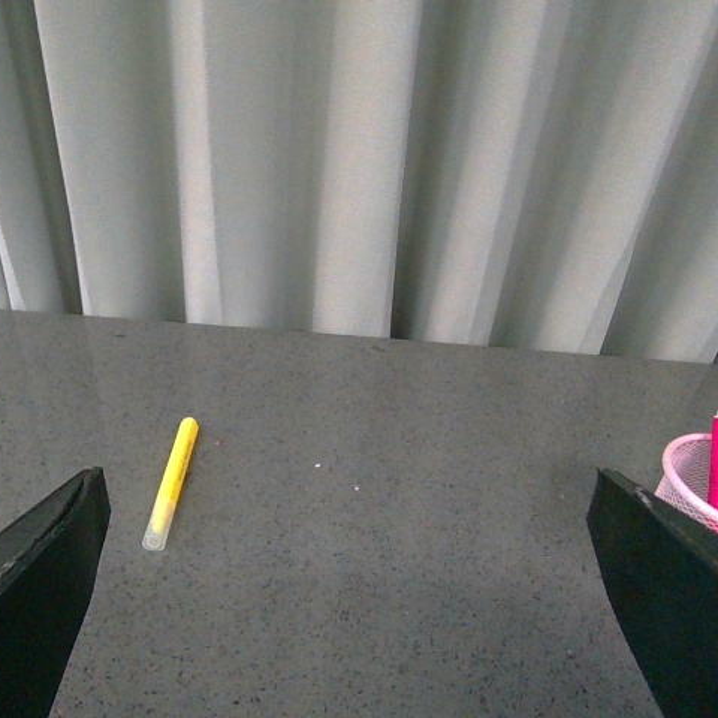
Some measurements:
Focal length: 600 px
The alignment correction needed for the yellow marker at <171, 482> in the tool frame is 4 inches left and 9 inches down.
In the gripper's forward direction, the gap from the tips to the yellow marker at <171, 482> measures 10 inches.
